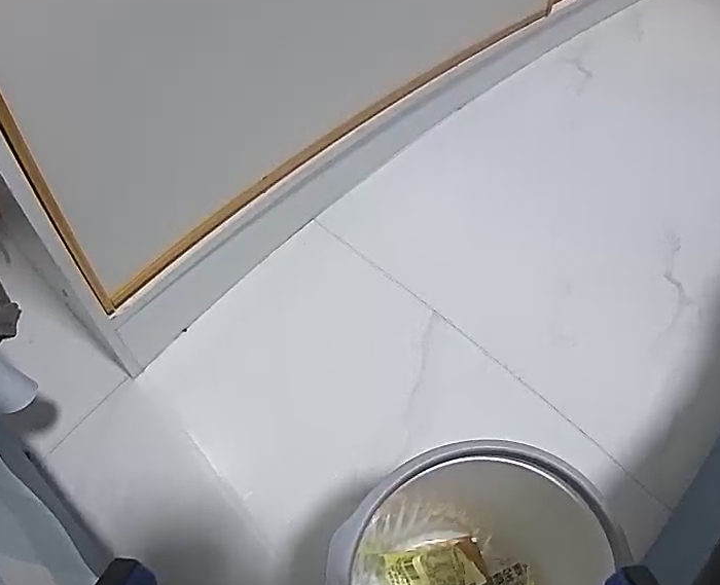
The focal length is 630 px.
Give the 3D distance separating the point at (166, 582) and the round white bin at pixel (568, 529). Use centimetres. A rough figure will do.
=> Estimated: 40 cm.
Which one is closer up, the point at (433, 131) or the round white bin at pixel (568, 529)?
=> That would be the round white bin at pixel (568, 529).
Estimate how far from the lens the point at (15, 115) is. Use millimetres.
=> Close to 378 mm.
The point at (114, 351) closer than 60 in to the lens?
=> Yes.
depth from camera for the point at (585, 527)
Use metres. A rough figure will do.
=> Somewhere near 0.41 m.
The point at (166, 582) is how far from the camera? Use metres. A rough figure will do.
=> The camera is 0.58 m from the point at (166, 582).
